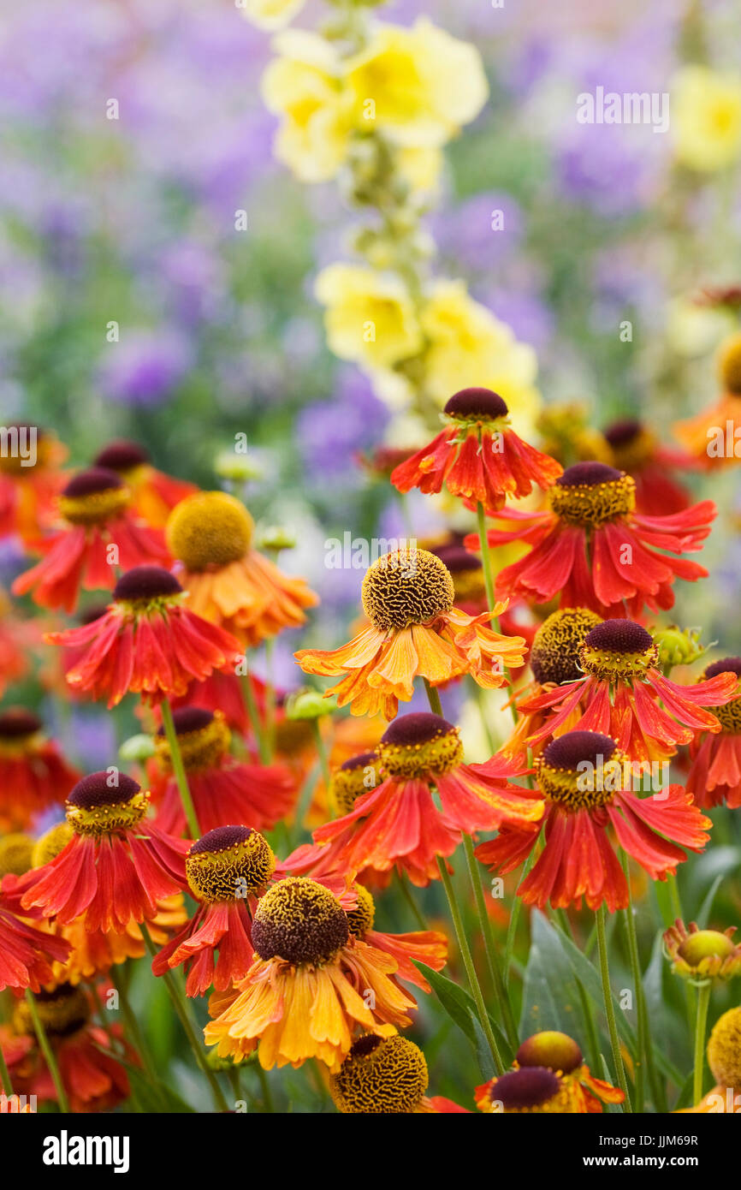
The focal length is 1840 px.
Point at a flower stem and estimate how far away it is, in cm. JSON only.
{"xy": [469, 965], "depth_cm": 37.4}
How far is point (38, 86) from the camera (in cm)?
129.2
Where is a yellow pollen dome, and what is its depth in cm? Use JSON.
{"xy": [380, 1077], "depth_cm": 37.9}
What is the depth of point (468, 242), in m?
1.171
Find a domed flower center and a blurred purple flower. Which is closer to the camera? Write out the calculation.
Domed flower center: at (299, 922), depth ≈ 36.8 cm
Blurred purple flower: at (145, 366), depth ≈ 102.2 cm
Compare the depths: 36.8 < 102.2
Answer: domed flower center
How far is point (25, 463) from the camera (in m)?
0.702
